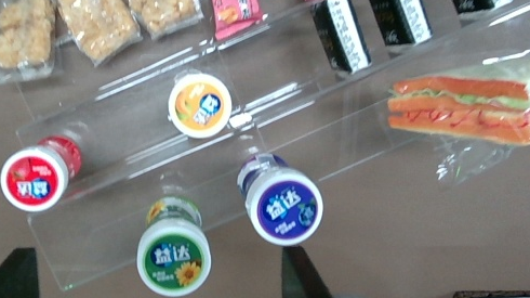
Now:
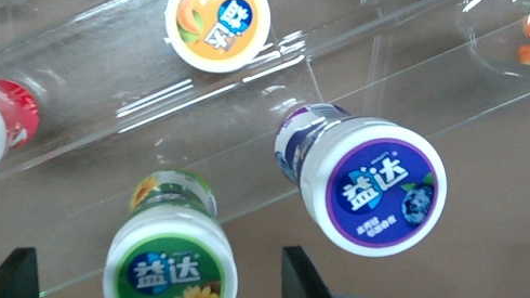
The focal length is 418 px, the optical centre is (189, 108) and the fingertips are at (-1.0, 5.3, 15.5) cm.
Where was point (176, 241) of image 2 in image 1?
[177, 237]
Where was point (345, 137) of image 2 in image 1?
[267, 179]
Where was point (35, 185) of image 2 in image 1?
[85, 207]
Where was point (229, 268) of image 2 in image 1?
[206, 251]
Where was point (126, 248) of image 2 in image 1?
[149, 242]
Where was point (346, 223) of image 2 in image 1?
[269, 226]
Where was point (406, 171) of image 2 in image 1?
[299, 197]
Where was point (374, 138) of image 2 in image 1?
[282, 180]
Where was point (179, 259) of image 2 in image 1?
[178, 247]
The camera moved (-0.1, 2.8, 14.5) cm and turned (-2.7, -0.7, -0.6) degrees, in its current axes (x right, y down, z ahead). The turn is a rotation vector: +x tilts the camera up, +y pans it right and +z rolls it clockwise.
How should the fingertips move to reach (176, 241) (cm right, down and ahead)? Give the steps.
Same point in image 1: (177, 237)
Lens distortion: small
Corrected for the turn = (177, 237) rotated by (2.7, 0.7, 0.6) degrees = (181, 216)
Parallax in y = 216 - 241 = -25 px
Pixels from centre = 216 - 108 = 108 px
Depth = (focal length * move down - pixels from centre * move ahead) / parallax = (418 * 2.8 - 108 * 14.5) / (-25) = (1170.4 - 1566) / (-25) = -395.6 / (-25) = 15.8 cm
Right of the camera = (x - centre x) * depth / focal length = (176 - 189) * 15.8 / 418 = -0.5 cm
Down from the camera = (y - centre y) * depth / focal length = (241 - 108) * 15.8 / 418 = 5.0 cm
Offset = (right, down, depth) - fingertips = (-0.5, 5.0, 15.8) - (-1.0, 5.3, 15.5) = (0.5, -0.3, 0.3) cm
Would closing now pinch that exact spot? maybe
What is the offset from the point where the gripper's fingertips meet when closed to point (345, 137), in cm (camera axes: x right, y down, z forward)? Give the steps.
Same point in image 1: (267, 179)
Lens distortion: small
Corrected for the turn = (267, 179) rotated by (2.7, 0.7, 0.6) degrees = (271, 160)
Parallax in x = 271 - 345 = -74 px
Pixels from centre = 271 - 189 = 82 px
Depth = (focal length * move right - pixels from centre * move ahead) / parallax = (418 * (-0.1) - 82 * 14.5) / (-74) = (-41.8 - 1189) / (-74) = -1230.8 / (-74) = 16.6 cm
Right of the camera = (x - centre x) * depth / focal length = (345 - 189) * 16.6 / 418 = 6.2 cm
Down from the camera = (y - centre y) * depth / focal length = (137 - 108) * 16.6 / 418 = 1.2 cm
Offset = (right, down, depth) - fingertips = (6.2, 1.2, 16.6) - (-1.0, 5.3, 15.5) = (7.2, -4.1, 1.1) cm
Would closing now pinch that exact spot? no
